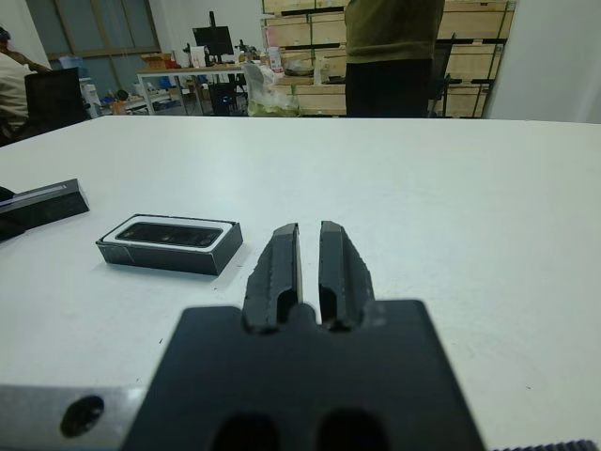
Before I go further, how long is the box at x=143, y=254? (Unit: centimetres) 11.1
